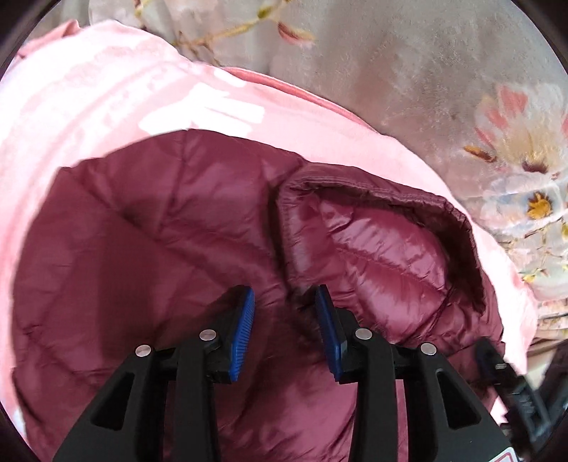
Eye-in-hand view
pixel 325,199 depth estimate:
15.9 cm
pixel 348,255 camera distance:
16.0 cm
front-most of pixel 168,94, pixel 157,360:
Pixel 157,360
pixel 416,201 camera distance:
13.7 cm
